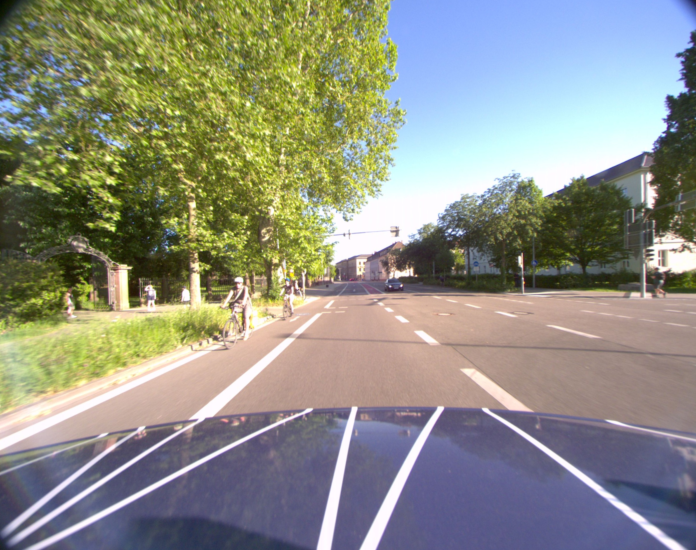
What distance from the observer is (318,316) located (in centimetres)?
1229

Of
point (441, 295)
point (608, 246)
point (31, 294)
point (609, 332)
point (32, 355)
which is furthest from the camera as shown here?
point (608, 246)

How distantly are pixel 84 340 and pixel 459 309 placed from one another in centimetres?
1260

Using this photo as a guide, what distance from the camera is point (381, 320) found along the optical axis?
9.89 metres

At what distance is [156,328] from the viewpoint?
7.22 metres

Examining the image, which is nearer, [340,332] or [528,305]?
[340,332]

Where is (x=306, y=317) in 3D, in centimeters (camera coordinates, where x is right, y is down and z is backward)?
(-193, 201, -1207)

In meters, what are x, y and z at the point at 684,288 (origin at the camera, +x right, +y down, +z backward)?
(26.35, 1.07, -19.08)

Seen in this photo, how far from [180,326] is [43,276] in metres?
10.9

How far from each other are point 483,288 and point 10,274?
31569mm

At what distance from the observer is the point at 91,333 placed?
5.61 m

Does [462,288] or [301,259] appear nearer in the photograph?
[301,259]

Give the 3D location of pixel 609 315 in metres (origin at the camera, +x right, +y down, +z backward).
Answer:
(10.42, 1.60, -9.77)

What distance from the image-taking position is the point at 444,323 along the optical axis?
8.77 metres

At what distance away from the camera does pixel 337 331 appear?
819 cm

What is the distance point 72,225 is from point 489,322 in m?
34.4

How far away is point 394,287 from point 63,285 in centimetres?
2384

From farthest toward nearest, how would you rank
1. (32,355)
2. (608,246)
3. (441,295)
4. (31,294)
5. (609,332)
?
(608,246), (441,295), (31,294), (609,332), (32,355)

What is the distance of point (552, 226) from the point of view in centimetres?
2507

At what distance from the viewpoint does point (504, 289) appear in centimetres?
2247

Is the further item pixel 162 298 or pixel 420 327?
pixel 162 298

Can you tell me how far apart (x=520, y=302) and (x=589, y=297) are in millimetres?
6752

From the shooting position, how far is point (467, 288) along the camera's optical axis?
2879 cm
